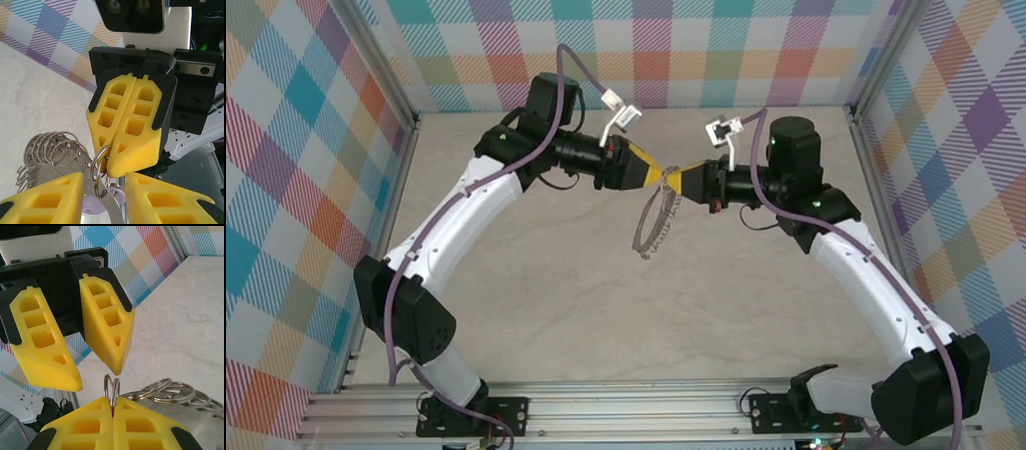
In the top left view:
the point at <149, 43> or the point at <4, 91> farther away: the point at <4, 91>
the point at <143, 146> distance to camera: 10 cm
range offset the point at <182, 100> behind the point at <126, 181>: 6 cm
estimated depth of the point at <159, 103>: 11 cm
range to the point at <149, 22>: 11 cm
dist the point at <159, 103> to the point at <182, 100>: 5 cm
